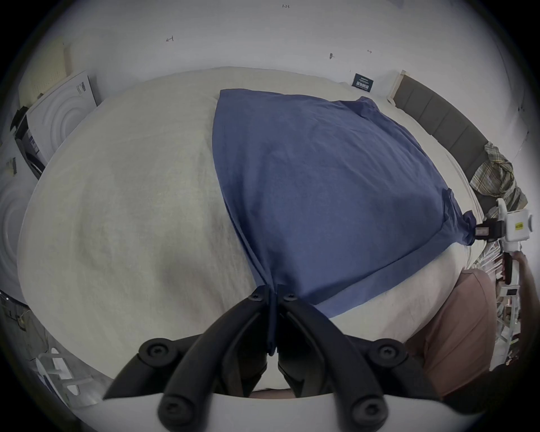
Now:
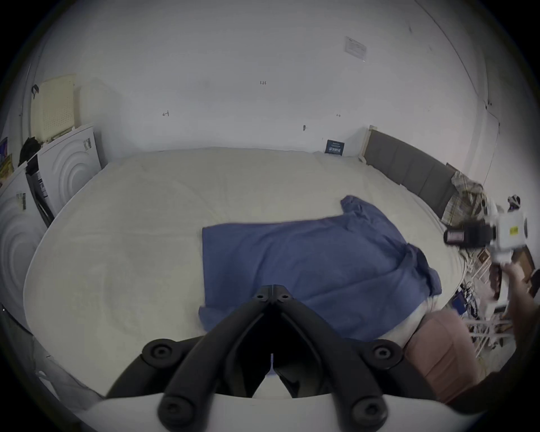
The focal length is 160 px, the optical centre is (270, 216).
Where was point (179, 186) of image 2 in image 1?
[184, 92]
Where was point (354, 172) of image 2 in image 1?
[385, 108]
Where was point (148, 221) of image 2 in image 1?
[142, 125]
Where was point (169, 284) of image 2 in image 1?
[156, 187]
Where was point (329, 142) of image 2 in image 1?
[357, 76]
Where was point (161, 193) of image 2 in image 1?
[162, 101]
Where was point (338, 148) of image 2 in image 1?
[366, 84]
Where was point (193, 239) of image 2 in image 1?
[198, 131]
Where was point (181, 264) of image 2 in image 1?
[177, 160]
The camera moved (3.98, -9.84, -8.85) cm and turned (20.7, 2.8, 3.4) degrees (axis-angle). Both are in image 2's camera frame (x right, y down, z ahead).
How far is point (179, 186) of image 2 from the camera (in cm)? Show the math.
In image 1: (184, 92)
Lens distortion: too large to triangulate
Depth by eye ≈ 50.3 cm
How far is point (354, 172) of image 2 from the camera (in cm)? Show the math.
In image 1: (385, 108)
Lens distortion: too large to triangulate
Depth by eye ≈ 86.5 cm
